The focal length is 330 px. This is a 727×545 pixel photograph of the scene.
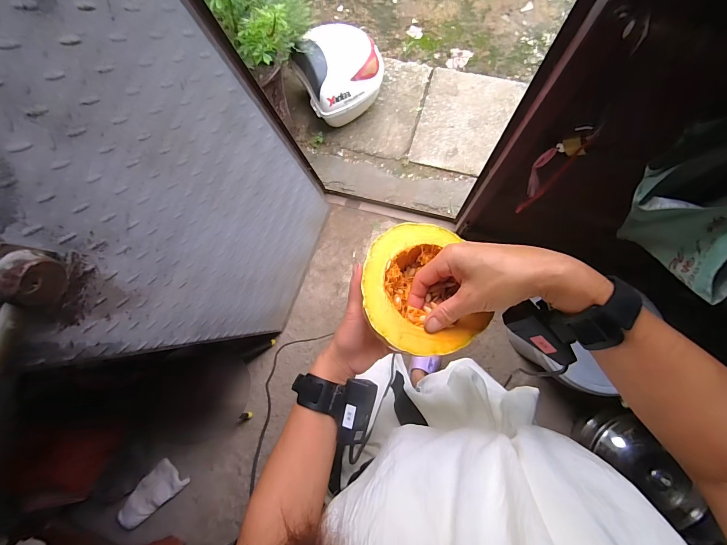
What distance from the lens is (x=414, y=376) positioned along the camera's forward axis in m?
1.318

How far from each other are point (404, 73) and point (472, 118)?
0.415 m

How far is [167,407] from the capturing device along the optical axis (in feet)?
4.721

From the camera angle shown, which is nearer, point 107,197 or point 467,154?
point 107,197

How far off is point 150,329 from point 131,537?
4.414ft

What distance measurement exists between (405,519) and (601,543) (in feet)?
0.391

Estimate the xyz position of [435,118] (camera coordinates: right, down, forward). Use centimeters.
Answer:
(34.0, -72.2, 155.5)

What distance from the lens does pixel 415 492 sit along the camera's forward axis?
266 millimetres

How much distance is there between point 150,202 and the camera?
1.855ft

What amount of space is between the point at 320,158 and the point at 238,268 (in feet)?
2.779

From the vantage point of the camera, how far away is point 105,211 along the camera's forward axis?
490 mm

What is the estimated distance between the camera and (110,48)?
0.419m

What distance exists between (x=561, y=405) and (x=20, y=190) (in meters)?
1.626

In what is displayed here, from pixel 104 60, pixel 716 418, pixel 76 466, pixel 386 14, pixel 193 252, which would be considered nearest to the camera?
pixel 716 418

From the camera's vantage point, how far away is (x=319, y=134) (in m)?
1.627

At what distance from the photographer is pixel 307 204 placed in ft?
4.066

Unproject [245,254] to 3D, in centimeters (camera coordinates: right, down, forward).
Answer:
(-32.9, -5.0, 92.1)

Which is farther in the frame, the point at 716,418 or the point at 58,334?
the point at 58,334

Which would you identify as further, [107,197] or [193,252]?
[193,252]

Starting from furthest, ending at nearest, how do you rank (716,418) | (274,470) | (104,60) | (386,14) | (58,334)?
(386,14) → (58,334) → (104,60) → (274,470) → (716,418)

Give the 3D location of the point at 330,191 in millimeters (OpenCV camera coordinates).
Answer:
(-152, -368, 1512)

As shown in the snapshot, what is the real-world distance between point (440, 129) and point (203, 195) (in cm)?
118.5

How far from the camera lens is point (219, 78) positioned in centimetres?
61.0
